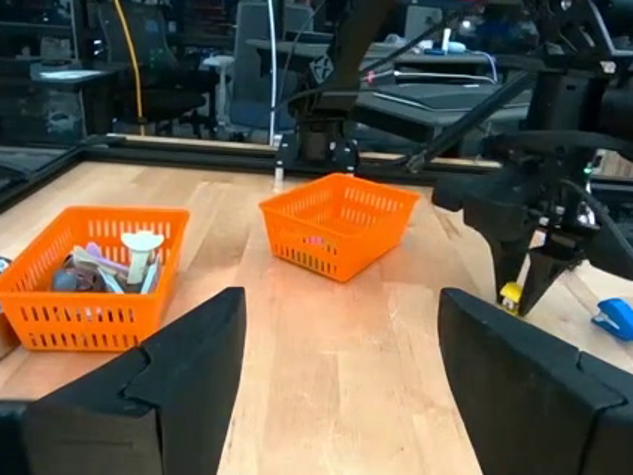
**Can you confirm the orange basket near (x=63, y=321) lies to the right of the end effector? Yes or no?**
no

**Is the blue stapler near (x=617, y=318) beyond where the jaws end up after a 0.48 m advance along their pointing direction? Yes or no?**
no

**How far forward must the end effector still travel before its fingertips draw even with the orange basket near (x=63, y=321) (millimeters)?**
about 191 mm

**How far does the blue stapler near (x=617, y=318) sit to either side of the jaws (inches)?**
right by 10.6 in

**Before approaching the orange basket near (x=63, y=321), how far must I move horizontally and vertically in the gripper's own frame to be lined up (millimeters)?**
left by 170 mm / down by 120 mm

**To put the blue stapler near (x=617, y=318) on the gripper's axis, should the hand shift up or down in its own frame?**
down

